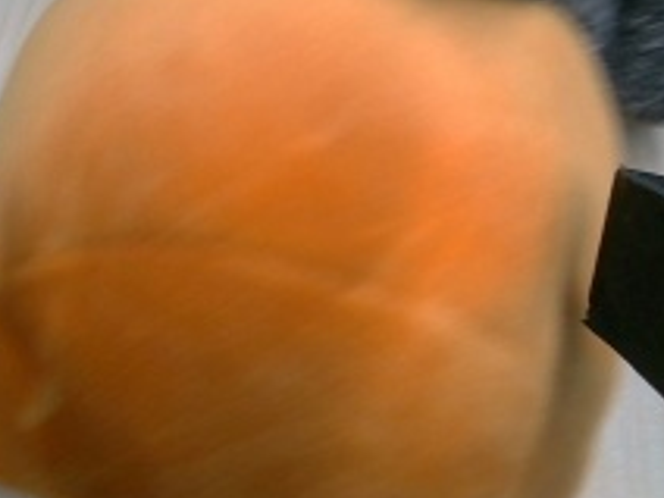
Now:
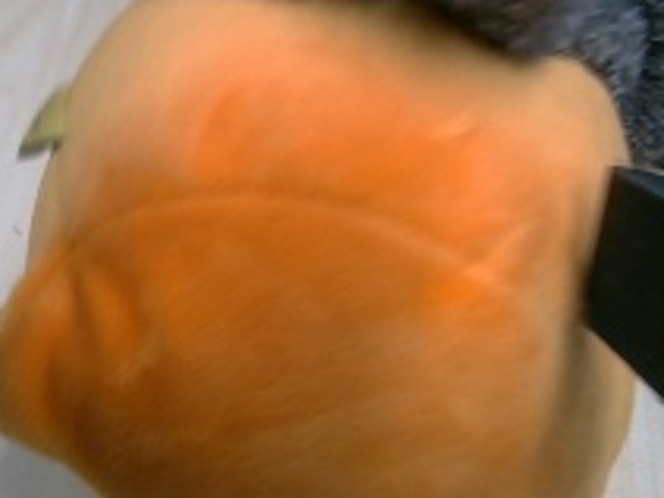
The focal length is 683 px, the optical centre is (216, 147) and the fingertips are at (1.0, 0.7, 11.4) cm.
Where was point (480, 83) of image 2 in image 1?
[467, 22]
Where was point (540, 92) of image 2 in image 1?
[526, 39]
